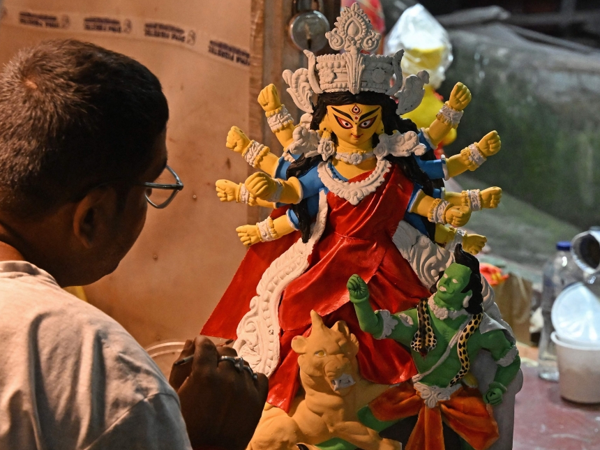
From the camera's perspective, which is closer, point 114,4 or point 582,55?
point 114,4

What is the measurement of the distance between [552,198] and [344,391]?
4.22m

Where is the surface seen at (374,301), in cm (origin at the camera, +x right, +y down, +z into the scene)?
(17, 17, 160)

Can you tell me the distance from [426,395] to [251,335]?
424 millimetres

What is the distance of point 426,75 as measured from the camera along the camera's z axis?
5.52 ft

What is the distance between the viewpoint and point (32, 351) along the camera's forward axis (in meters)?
0.66

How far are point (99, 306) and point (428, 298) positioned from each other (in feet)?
5.39

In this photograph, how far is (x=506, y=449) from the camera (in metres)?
1.60

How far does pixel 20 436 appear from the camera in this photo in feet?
2.16

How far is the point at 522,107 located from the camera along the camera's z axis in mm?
5388

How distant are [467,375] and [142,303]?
4.86 ft

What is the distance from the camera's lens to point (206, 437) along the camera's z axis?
81 centimetres

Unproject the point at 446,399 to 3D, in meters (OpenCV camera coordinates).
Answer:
(0.32, 0.38, 1.57)

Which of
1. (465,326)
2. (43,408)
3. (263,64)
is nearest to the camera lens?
(43,408)

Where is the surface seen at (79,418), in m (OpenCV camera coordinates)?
(-0.20, 0.18, 0.66)

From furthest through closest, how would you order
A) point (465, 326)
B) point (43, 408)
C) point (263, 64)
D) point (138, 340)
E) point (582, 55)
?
1. point (582, 55)
2. point (138, 340)
3. point (263, 64)
4. point (465, 326)
5. point (43, 408)

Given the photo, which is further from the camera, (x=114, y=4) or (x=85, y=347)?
(x=114, y=4)

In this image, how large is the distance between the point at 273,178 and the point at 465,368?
0.62 metres

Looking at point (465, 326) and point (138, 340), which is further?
point (138, 340)

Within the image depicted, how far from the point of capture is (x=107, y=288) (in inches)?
108

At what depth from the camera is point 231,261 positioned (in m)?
2.49

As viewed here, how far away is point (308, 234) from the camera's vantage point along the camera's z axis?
168cm

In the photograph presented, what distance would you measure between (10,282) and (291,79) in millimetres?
1115
